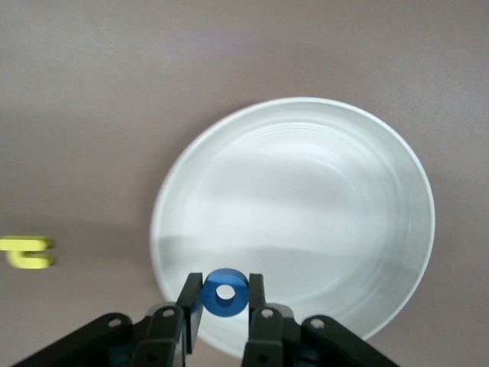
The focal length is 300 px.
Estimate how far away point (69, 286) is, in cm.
23.1
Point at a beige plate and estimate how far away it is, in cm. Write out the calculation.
Position in the image: (306, 199)
Edges: (164, 183), (433, 237)
Size in pixels = sqrt((433 - 164)^2 + (237 - 183)^2) = 274 px
Actual size ≈ 19.1 cm
Distance from the camera = focal length * actual size / size in pixels = 300 * 19.1 / 274 = 20.9 cm
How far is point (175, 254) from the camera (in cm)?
21.0
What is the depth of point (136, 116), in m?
0.20
